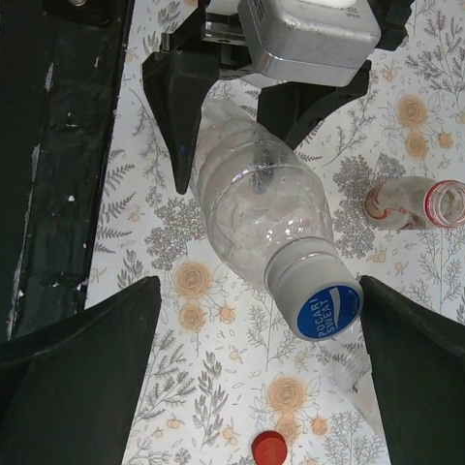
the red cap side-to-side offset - Right by 0.4 in.
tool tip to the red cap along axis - 0.5 in.
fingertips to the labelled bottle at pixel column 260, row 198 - 1.5 in.
